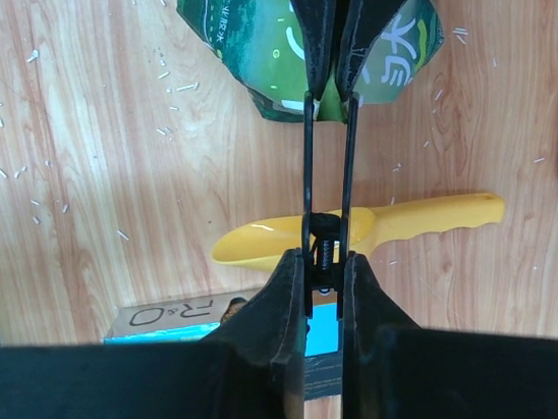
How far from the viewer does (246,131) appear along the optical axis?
1.097 ft

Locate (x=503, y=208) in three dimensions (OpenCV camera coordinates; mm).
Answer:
(181, -1, 335)

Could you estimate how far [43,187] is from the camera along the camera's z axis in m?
0.338

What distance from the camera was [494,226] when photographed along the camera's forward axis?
36.2 centimetres

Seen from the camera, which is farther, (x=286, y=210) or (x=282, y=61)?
(x=286, y=210)

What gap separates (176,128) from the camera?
0.332 metres

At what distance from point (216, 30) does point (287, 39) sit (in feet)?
0.161

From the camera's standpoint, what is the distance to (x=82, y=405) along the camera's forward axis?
0.033m

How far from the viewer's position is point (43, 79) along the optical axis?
12.60 inches

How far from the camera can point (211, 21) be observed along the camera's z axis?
21.1 cm

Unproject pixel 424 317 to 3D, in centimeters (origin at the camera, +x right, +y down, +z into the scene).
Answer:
(13.0, 9.7, 38.0)

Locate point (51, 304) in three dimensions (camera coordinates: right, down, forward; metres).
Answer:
(-0.178, 0.075, 0.362)

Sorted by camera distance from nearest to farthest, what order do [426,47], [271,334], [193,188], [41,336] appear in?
[271,334] < [426,47] < [193,188] < [41,336]

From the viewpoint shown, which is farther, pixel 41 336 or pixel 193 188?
pixel 41 336

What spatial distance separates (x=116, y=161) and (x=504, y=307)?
352 mm

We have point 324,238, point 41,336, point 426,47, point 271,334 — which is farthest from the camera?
point 41,336

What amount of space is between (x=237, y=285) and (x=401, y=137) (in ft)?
0.589

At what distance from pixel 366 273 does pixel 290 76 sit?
0.312 ft

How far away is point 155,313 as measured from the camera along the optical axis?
345 millimetres

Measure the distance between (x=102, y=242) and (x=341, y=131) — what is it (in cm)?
20.4

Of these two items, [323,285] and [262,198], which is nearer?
[323,285]

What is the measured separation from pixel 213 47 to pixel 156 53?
124 millimetres

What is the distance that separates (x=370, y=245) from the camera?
315 mm
